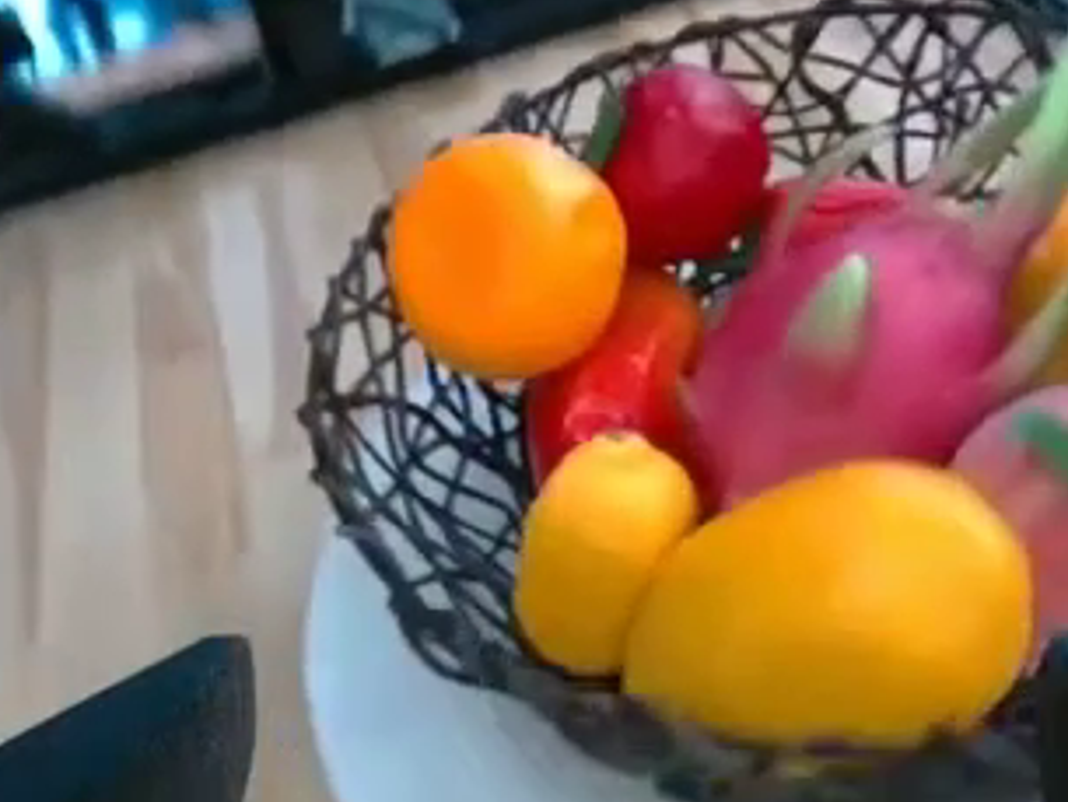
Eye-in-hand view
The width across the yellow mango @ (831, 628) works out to 6.2 centimeters.
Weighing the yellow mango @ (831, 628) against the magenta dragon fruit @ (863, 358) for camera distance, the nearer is the yellow mango.
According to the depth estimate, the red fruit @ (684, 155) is 36.1 centimeters from the camera.
